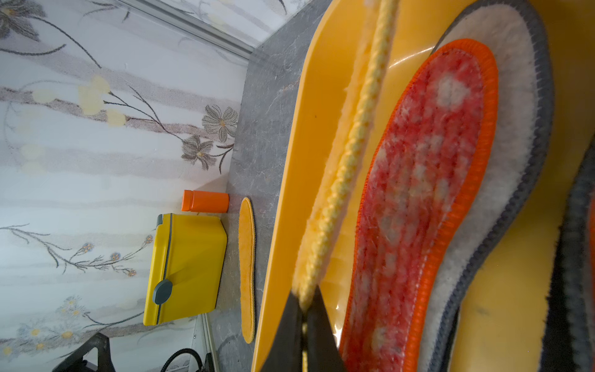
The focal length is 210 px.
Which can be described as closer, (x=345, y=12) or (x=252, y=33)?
(x=345, y=12)

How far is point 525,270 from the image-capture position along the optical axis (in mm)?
98

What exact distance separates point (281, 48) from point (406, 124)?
1.158 ft

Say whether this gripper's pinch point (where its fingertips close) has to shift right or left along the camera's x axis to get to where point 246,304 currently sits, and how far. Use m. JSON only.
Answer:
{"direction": "left", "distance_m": 0.099}

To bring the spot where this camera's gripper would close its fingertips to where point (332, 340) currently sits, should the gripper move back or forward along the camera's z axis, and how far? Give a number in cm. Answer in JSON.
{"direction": "back", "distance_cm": 2.9}

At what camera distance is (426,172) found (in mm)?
116

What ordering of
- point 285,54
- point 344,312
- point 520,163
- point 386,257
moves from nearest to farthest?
point 520,163, point 386,257, point 344,312, point 285,54

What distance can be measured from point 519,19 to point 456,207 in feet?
0.280

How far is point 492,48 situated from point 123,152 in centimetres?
71.4

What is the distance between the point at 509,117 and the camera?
9.3 cm

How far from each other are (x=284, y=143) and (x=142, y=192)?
49.5cm

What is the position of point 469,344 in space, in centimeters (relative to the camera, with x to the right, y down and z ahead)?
(8.9, 8.1, 11.1)

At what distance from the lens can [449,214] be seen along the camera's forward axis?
10.1cm

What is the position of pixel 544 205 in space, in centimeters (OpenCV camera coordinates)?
(11.0, 1.1, 9.5)

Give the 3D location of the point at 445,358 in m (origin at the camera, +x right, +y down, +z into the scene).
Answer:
(0.075, 0.086, 0.109)

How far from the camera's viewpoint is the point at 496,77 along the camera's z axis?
94mm

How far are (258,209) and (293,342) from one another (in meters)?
0.345

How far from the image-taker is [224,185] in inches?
27.48

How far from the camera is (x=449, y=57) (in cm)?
11.6

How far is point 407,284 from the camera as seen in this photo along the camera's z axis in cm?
11.5

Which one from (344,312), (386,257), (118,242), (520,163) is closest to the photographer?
(520,163)

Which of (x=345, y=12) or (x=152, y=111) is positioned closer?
(x=345, y=12)

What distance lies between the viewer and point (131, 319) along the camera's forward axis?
64.1cm

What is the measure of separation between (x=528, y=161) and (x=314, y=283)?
101 mm

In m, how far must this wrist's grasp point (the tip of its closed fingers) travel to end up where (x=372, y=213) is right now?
0.076

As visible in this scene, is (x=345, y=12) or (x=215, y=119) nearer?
(x=345, y=12)

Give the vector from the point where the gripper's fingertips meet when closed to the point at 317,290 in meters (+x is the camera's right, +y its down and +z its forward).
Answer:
(0.006, -0.007, -0.006)
